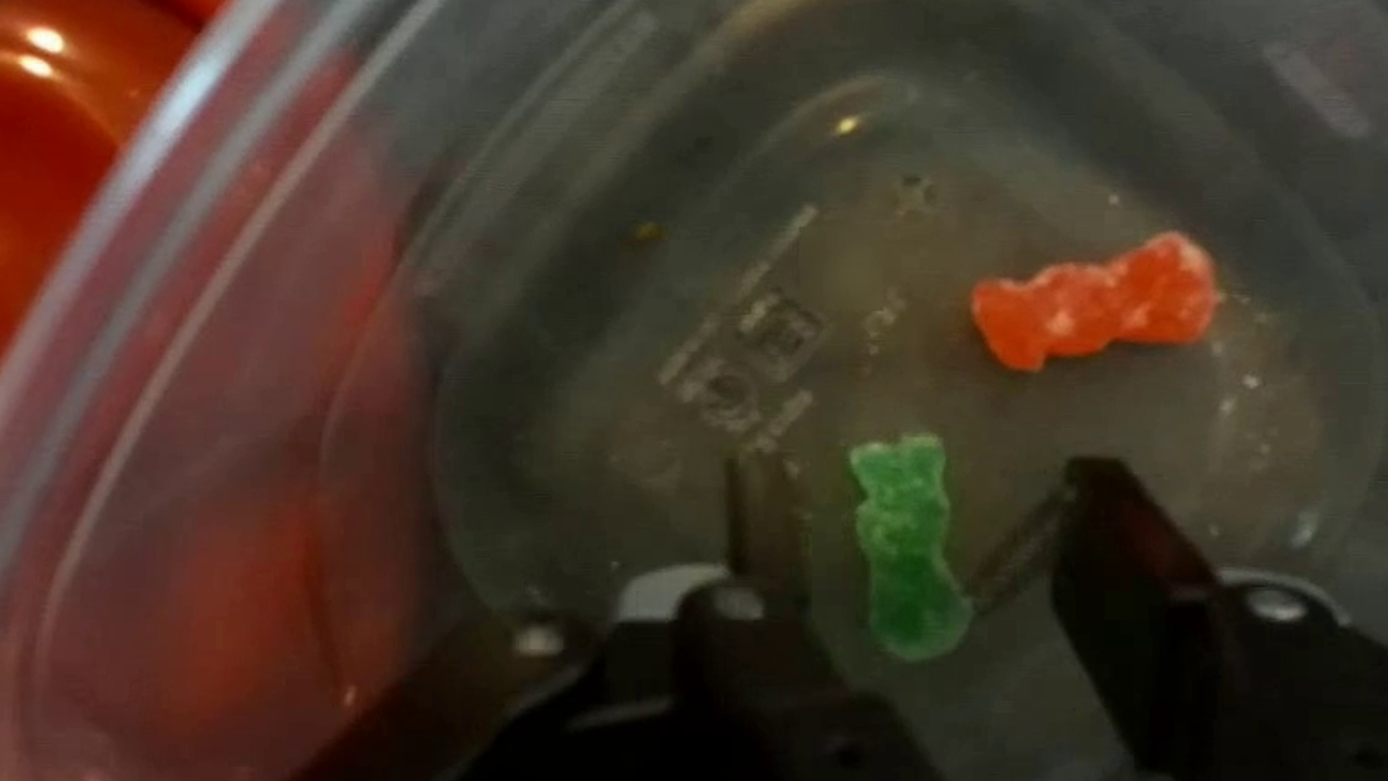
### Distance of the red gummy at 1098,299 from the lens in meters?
0.166 m

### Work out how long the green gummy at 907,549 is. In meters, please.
0.031 m

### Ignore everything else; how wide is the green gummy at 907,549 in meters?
0.012 m

